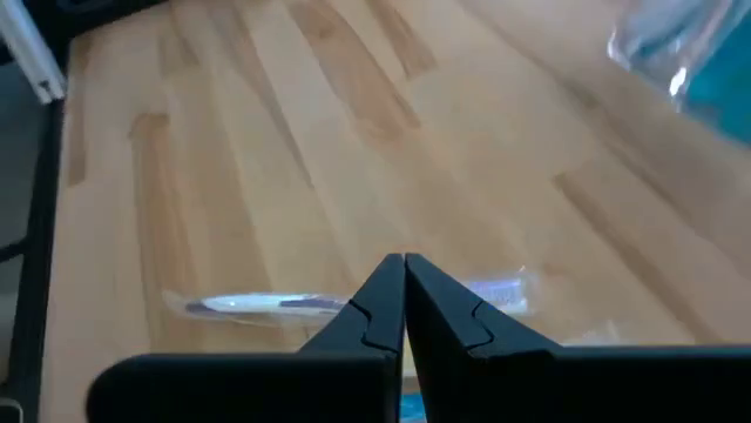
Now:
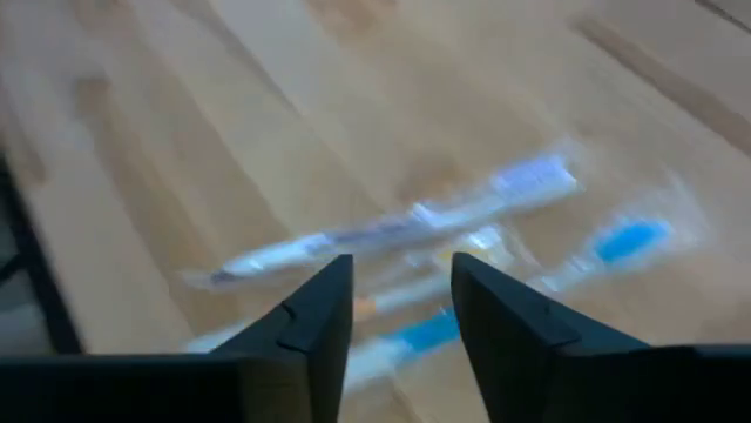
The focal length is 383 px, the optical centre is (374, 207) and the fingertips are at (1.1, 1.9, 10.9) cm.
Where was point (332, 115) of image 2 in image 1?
[342, 200]
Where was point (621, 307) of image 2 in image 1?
out of view
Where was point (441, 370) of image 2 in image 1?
out of view
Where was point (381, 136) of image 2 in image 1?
[378, 228]
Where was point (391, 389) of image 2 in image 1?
out of view
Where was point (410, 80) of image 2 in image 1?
[414, 189]
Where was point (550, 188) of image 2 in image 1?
[507, 306]
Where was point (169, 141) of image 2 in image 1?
[199, 182]
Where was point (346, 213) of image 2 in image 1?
[325, 283]
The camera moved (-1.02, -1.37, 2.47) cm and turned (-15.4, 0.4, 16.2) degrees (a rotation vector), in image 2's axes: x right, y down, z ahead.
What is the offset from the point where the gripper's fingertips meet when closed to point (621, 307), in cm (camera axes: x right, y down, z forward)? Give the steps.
Match in image 1: out of view, so can't triangulate
Depth ≈ 15.8 cm
Right of the camera ≈ 10.4 cm
Down from the camera ≈ 4.2 cm
From the fingertips = (right, down, depth) - fingertips = (10.4, 4.2, 15.8) - (1.1, 1.9, 10.9) = (9.3, 2.3, 4.9) cm
Between the fingers? no
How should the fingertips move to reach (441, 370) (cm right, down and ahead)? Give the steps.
Match in image 1: out of view, so can't triangulate
Depth ≈ 17.0 cm
Right of the camera = (x - centre x) * depth / focal length = (441 - 374) * 17.0 / 383 = 3.0 cm
Down from the camera = (y - centre y) * depth / focal length = (370 - 207) * 17.0 / 383 = 7.2 cm
From the fingertips = (right, down, depth) - fingertips = (3.0, 7.2, 17.0) - (1.1, 1.9, 10.9) = (1.9, 5.3, 6.1) cm
Between the fingers? no
